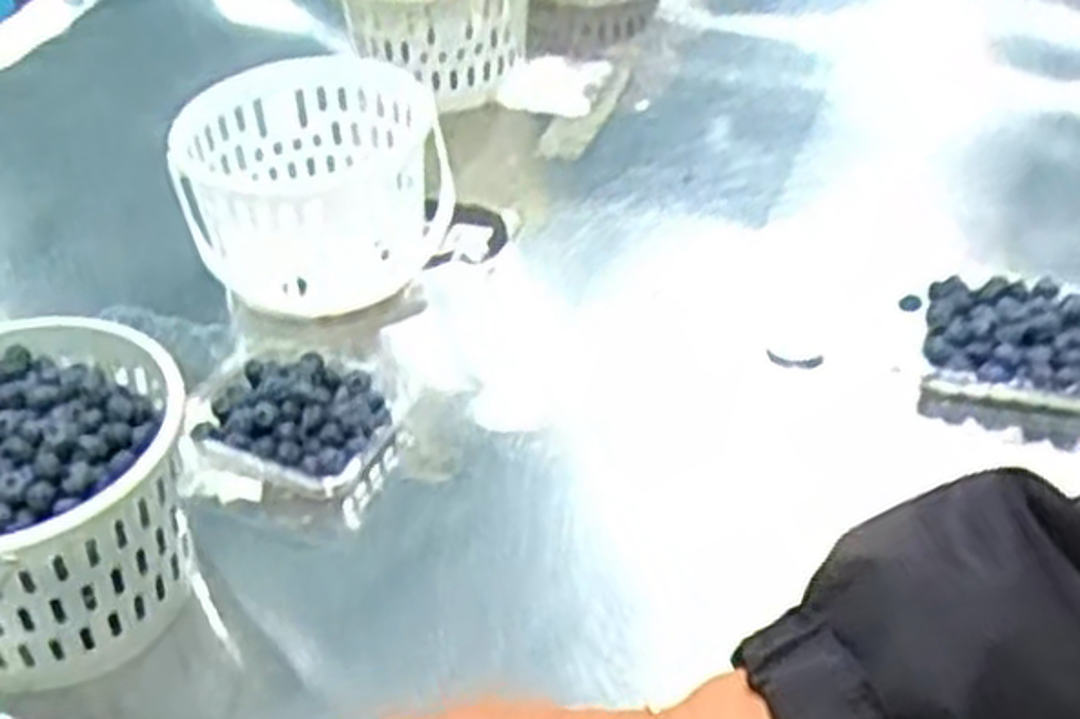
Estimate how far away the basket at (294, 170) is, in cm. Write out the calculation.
Edges: (170, 181), (453, 181)
Real span ≈ 20.3 cm
Span in the image = 453 - 170 = 283 px
Focal length ≈ 1290 px
Distance from the camera = focal length × real span / span in the image = 1290 × 20.3 / 283 = 92.5 cm
